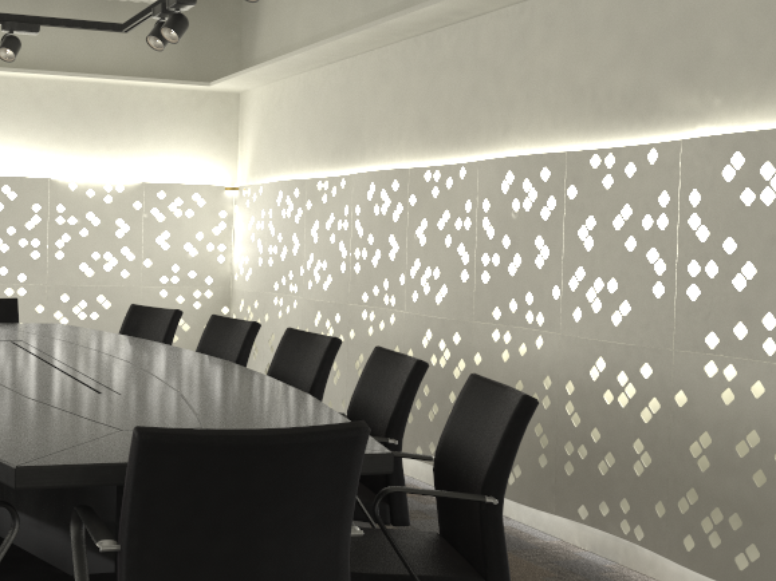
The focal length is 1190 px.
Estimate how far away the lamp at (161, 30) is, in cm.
515.3
